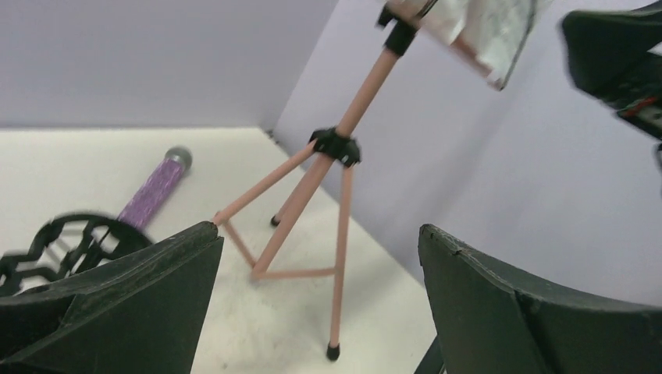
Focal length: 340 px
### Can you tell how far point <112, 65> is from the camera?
Roughly 23.1 in

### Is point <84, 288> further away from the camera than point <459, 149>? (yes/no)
No

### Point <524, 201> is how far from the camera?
Roughly 27.1 in

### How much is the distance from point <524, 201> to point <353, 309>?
Roughly 16.3 in

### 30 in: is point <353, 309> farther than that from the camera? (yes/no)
No

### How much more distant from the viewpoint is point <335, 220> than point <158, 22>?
Roughly 8.5 in

